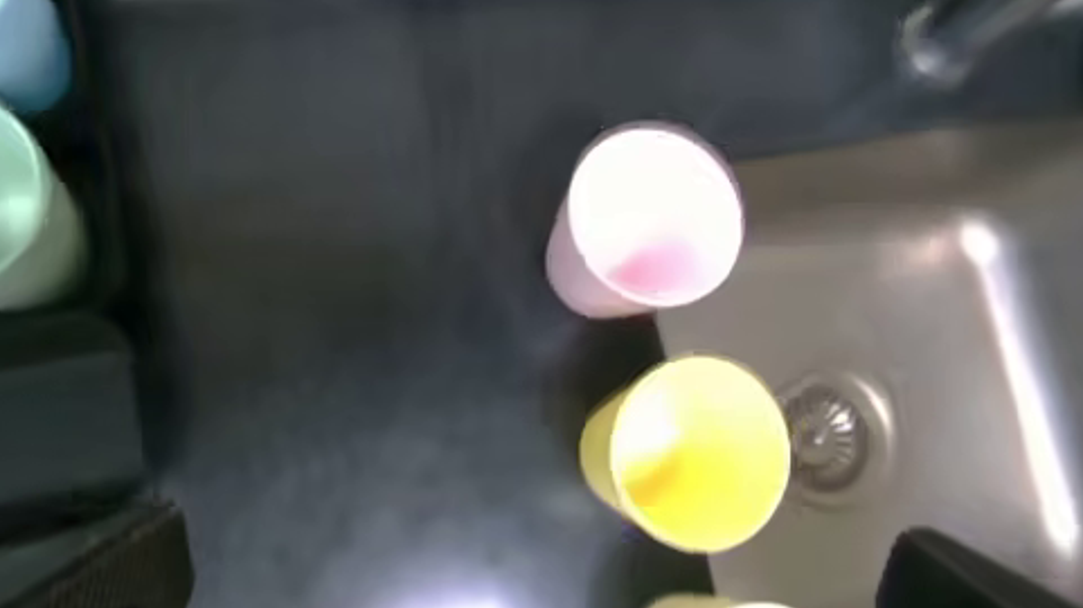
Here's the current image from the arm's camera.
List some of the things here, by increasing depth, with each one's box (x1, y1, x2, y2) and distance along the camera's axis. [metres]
- yellow cup: [581, 356, 790, 552], 0.341 m
- pink cup: [547, 122, 743, 318], 0.351 m

